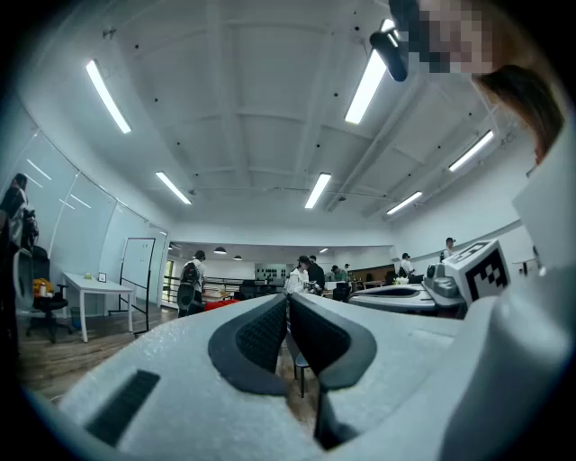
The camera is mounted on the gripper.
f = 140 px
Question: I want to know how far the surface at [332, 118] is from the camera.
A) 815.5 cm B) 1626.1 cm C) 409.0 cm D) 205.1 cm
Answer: D)

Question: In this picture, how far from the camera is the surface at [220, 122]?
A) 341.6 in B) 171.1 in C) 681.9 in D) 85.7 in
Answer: D)

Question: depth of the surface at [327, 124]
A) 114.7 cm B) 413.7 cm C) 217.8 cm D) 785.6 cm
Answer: C)

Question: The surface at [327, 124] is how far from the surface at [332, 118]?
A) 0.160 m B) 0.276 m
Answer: A)

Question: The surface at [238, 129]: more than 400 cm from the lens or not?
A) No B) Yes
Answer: A)

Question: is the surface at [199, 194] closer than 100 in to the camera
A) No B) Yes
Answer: A)

